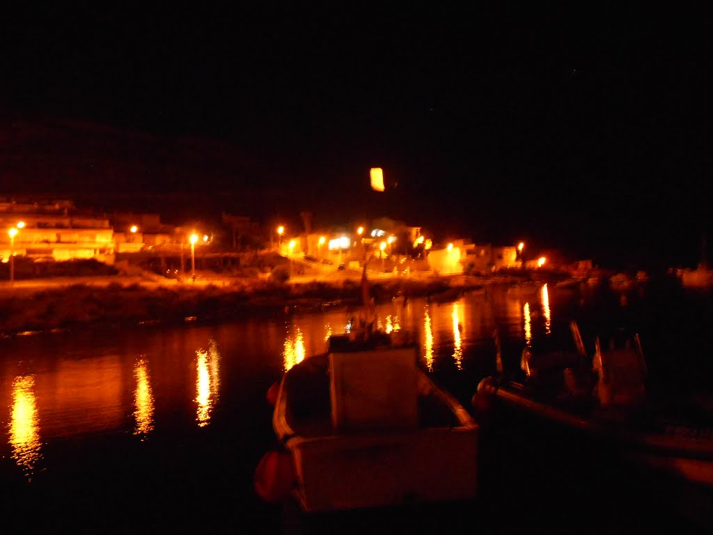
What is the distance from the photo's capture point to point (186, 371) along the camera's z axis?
1398 centimetres

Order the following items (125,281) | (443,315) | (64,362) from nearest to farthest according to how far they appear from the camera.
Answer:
1. (64,362)
2. (443,315)
3. (125,281)

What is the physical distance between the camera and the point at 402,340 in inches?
214

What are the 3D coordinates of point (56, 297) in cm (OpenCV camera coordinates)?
(-1563, 158, 2752)

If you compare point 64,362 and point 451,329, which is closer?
point 64,362

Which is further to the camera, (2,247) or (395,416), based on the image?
(2,247)

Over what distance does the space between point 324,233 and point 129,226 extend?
1934 centimetres

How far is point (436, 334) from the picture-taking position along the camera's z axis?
20.0m

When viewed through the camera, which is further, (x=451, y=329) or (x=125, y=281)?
(x=125, y=281)

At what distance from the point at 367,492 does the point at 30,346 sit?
64.3ft

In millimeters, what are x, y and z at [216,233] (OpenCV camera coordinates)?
(-14918, -3665, 56125)

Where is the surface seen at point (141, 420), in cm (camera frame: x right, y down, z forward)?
(-397, 282, 975)

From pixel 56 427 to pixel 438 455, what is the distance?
7.62 metres

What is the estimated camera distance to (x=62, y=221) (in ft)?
142

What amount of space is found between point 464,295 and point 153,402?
30.4 meters

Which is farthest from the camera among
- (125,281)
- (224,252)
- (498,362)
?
(224,252)

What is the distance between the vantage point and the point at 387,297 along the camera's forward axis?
37031mm

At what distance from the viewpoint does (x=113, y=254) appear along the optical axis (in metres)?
41.9

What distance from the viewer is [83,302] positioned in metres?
27.2

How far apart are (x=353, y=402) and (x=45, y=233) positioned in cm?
4305

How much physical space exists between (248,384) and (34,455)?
15.9ft

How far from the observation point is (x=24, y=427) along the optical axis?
31.1 ft

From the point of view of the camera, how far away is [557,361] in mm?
11000
